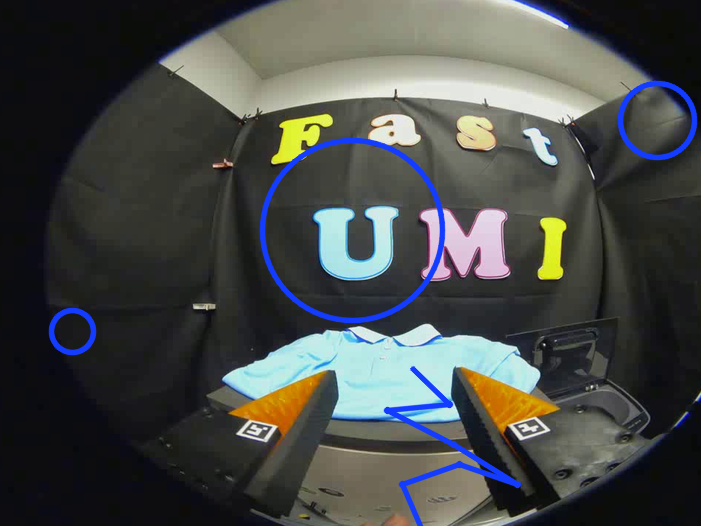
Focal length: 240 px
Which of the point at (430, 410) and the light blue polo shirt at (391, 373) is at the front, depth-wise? The point at (430, 410)
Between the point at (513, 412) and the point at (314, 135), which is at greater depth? The point at (314, 135)
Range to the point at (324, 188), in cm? 96.3 centimetres
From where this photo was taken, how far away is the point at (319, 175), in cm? 96.9 centimetres
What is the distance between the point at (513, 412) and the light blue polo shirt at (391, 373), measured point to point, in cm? 22.9 centimetres
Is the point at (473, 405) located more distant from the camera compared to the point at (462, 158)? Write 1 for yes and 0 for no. 0
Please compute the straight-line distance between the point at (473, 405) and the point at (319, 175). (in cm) 103.8 centimetres
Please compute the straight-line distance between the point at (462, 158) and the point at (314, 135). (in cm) 68.8 centimetres
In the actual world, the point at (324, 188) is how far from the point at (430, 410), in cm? 95.3 centimetres
